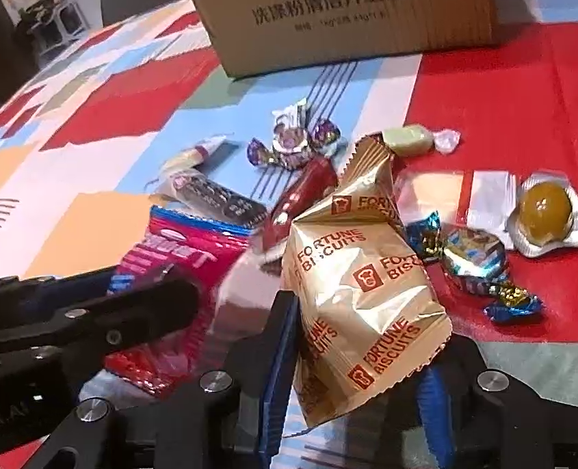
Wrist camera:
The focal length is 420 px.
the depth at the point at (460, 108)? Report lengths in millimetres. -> 222 mm.
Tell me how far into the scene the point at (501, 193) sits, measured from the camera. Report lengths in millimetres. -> 168 mm.
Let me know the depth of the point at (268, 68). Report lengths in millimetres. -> 333 mm.
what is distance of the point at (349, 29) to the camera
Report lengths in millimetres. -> 278 mm.
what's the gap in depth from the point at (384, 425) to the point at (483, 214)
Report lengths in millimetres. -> 31 mm.
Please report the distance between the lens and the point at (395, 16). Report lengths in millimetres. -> 258 mm.
